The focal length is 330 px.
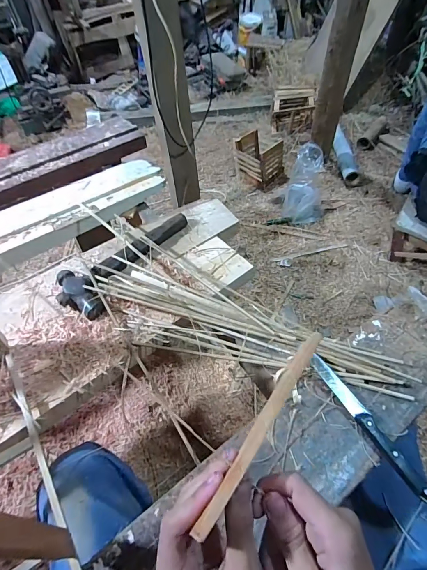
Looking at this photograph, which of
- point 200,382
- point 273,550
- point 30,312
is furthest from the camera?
point 200,382

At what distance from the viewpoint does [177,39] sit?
2.979 ft

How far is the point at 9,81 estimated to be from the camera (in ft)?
6.471

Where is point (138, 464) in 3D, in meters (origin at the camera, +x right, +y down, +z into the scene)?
(-0.173, 0.419, 0.773)

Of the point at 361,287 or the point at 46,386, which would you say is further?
the point at 361,287

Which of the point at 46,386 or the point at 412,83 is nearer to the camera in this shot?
the point at 46,386

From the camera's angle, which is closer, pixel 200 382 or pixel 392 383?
pixel 392 383

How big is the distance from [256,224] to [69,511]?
1241 mm

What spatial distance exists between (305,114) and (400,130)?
605 millimetres

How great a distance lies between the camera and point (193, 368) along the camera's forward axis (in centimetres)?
99.6

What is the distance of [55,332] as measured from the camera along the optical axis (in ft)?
1.719

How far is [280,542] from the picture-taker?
0.228 meters

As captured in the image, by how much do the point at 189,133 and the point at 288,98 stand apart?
46.01 inches

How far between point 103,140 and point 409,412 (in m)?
0.909

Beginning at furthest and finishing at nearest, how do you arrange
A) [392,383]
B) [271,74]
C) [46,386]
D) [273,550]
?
[271,74], [46,386], [392,383], [273,550]

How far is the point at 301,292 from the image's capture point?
1.208m

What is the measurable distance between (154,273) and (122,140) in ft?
1.689

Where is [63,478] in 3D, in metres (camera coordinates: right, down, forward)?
(-0.199, 0.257, 0.444)

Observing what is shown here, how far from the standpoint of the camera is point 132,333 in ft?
1.706

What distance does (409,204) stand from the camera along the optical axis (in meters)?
1.224

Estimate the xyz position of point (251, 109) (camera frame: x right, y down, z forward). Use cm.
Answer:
(26.2, -119.2, 218.7)

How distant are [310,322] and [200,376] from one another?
1.430 ft

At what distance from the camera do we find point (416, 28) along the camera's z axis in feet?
6.563
